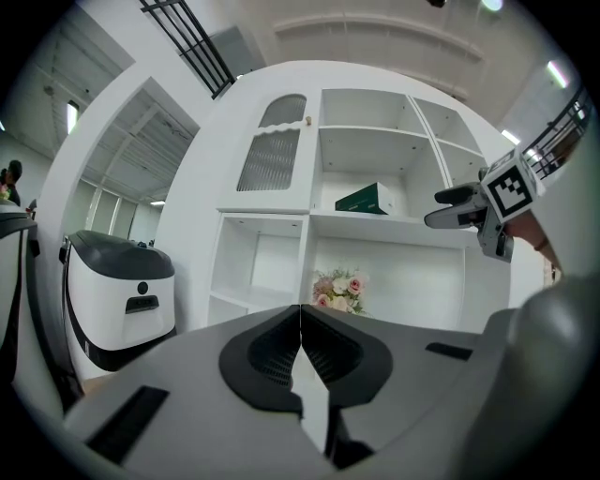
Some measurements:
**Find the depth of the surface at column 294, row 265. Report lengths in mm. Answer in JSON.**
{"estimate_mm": 568}

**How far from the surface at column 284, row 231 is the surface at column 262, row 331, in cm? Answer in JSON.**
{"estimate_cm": 43.7}

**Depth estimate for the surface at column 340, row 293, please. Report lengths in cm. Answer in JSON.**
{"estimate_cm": 31.9}

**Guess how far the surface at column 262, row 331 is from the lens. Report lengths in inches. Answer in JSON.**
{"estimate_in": 2.6}

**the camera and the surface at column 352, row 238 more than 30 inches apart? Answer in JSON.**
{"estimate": false}

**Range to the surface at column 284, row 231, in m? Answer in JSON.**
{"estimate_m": 0.496}

